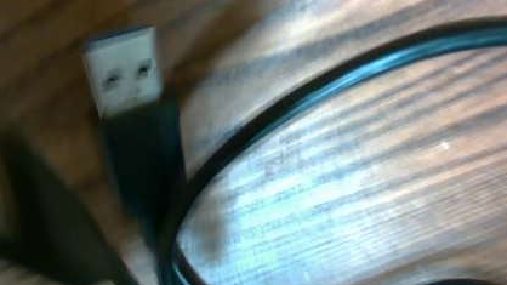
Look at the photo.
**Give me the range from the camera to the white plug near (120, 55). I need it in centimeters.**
Approximately 7.5 centimeters

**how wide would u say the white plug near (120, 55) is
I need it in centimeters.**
Approximately 1.4 centimeters

